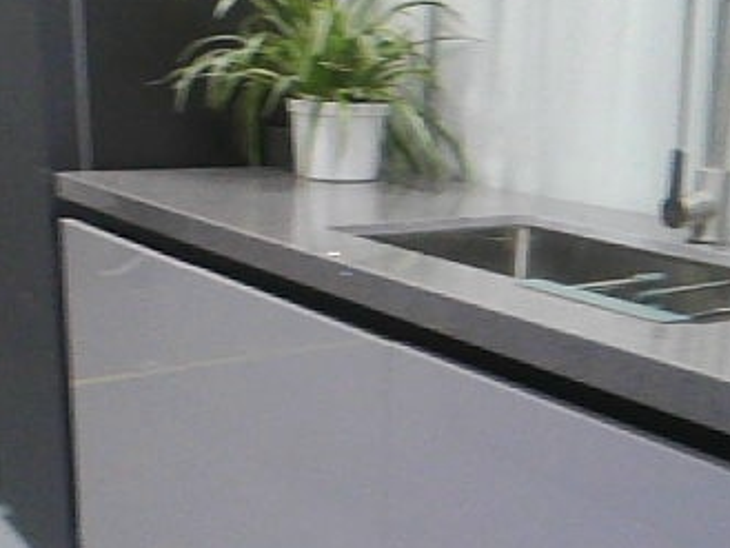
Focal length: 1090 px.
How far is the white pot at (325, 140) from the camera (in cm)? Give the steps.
Actual span ≈ 15.9 cm
Edge pixels: (292, 139), (383, 143)
Apparent span = √((383 - 292)² + (143 - 139)²) = 91 px
Distance from the camera = focal length · actual span / apparent span = 1090 · 15.9 / 91 = 190.5 cm
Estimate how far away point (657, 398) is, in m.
0.856
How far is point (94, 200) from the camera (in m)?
1.773
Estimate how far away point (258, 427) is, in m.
1.414
